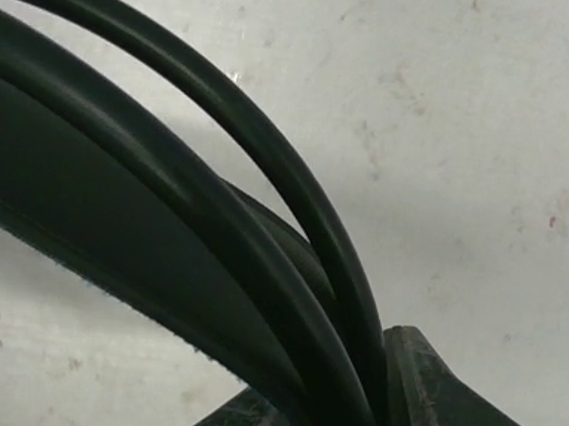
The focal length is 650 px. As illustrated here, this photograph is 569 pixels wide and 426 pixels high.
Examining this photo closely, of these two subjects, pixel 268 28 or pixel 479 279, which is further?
pixel 479 279

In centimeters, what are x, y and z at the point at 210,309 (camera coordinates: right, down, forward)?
(-0.9, 1.2, 8.0)

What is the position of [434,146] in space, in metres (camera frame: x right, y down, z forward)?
(0.075, -0.033, 0.316)

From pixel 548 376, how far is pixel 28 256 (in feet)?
0.892

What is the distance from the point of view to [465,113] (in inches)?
12.40

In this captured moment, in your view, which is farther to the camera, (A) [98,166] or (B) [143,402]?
(B) [143,402]

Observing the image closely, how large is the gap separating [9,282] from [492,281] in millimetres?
233

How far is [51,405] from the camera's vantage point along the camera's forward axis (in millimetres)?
318

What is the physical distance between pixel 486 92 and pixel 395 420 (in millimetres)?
256

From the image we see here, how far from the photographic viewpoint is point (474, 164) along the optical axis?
318mm

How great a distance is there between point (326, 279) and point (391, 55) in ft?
0.749

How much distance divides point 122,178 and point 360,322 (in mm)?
43

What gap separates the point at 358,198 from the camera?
0.316 meters

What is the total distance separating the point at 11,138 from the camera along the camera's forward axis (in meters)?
0.081

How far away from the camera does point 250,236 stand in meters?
0.080

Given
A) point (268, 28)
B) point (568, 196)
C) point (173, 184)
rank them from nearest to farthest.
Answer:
point (173, 184)
point (268, 28)
point (568, 196)

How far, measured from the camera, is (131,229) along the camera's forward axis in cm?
8.0

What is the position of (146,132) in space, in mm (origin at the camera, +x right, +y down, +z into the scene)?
(-16, -9, 80)

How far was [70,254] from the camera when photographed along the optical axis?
7.7cm

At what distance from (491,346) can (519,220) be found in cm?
7.0

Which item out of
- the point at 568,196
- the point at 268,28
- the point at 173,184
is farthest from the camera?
the point at 568,196

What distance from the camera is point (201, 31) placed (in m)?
0.300

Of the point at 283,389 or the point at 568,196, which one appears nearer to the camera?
the point at 283,389
